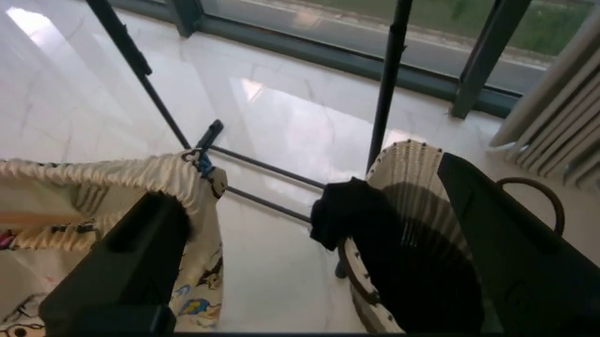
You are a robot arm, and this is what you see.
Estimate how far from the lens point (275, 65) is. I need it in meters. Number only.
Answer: 1.503
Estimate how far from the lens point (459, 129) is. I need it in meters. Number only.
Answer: 1.238
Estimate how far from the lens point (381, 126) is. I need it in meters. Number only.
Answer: 0.623
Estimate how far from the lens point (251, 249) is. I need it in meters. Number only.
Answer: 1.047
